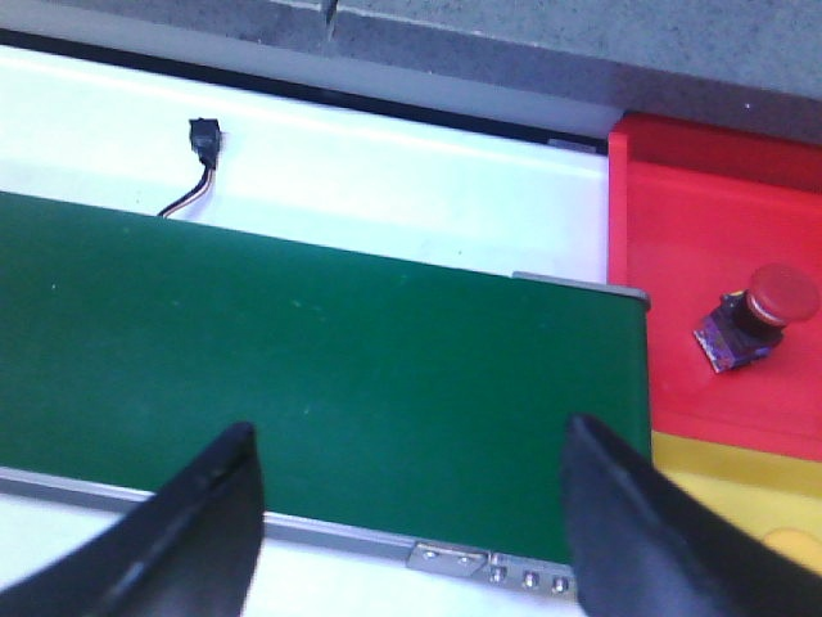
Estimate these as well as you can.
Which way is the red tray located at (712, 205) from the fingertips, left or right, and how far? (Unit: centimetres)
Should be 22.5 cm right.
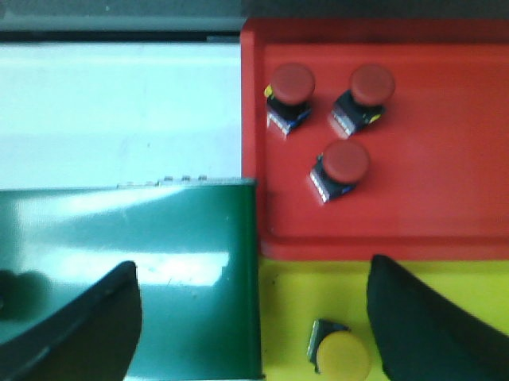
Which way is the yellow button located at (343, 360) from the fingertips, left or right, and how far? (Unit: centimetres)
Should be 6.0 cm right.
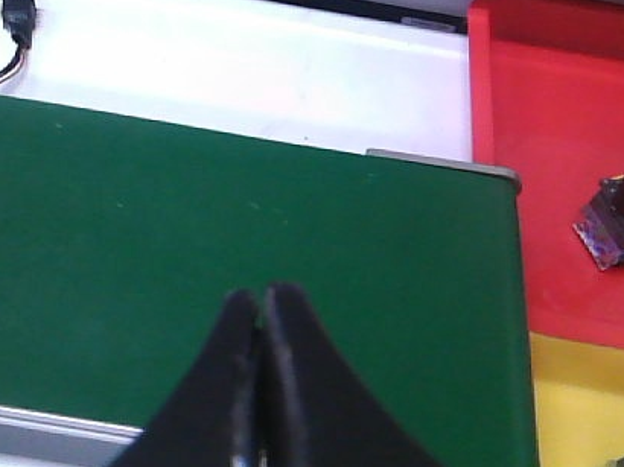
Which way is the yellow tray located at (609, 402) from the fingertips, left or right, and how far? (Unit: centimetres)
Should be 17.2 cm right.
